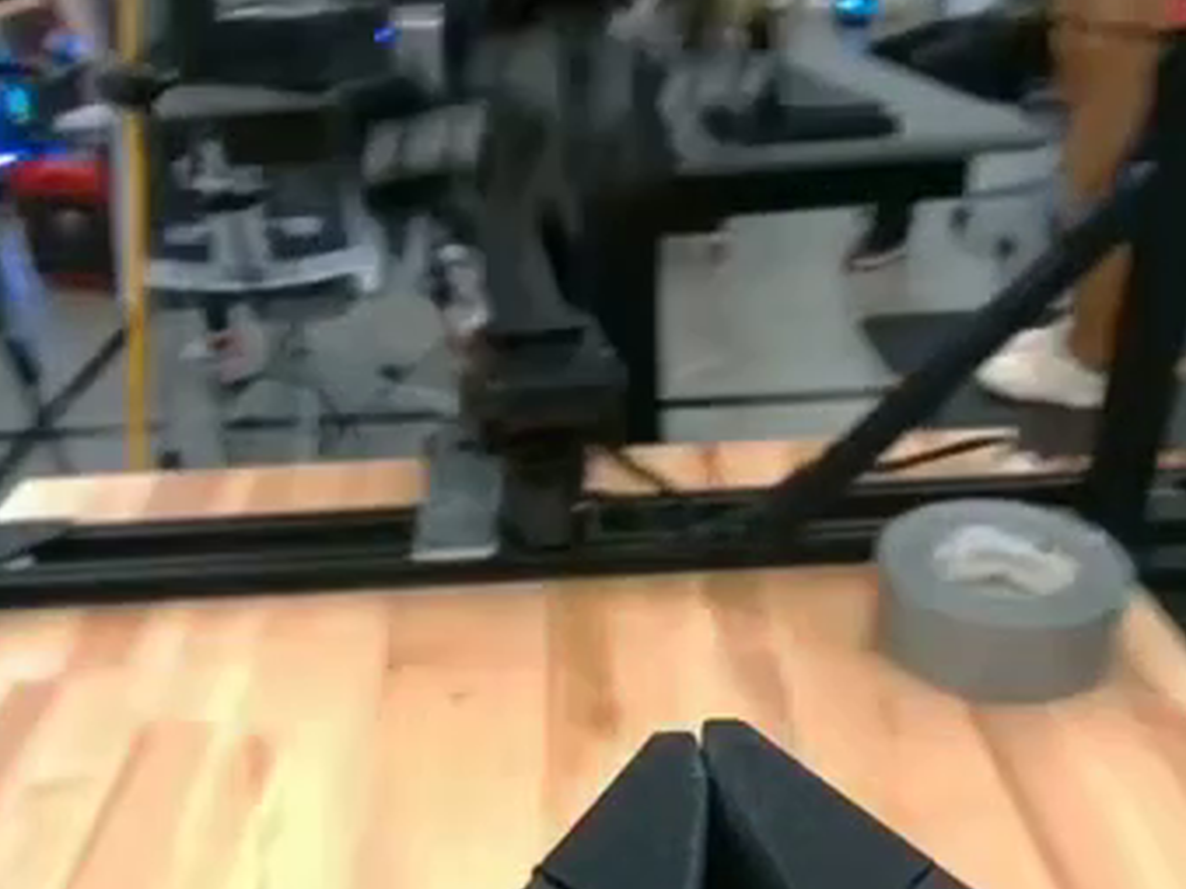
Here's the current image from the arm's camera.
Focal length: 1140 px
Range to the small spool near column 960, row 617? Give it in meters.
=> 0.593 m.
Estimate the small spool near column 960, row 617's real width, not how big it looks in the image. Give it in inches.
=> 4.9 in.
